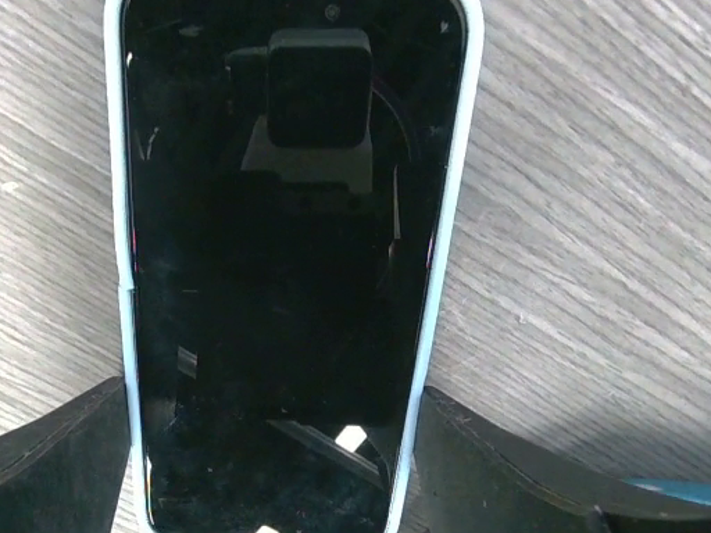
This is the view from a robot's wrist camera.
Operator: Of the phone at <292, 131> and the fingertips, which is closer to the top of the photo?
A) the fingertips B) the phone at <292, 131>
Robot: B) the phone at <292, 131>
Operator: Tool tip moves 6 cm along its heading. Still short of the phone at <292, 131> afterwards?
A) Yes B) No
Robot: B) No
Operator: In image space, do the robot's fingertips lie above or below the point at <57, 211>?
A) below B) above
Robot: A) below
